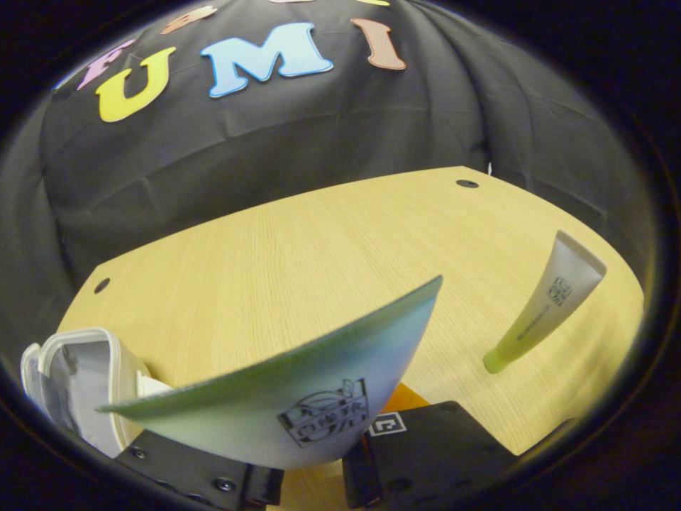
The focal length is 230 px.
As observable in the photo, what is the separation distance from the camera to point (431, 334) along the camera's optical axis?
199mm

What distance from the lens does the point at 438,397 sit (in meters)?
0.14

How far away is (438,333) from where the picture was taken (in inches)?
7.82

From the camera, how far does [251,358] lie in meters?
0.19

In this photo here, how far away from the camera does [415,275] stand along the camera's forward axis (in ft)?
0.88

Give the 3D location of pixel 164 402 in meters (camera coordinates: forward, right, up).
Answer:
(0.026, -0.035, -0.035)

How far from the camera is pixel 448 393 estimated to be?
146 mm

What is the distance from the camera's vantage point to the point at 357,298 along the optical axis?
0.25 meters

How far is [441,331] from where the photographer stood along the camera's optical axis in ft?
0.66

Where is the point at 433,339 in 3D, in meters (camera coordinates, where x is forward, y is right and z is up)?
(0.194, 0.092, -0.091)

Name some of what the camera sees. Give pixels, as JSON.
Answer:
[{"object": "green-to-blue skin care tube", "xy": [299, 387]}, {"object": "small white suitcase", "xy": [72, 377]}]
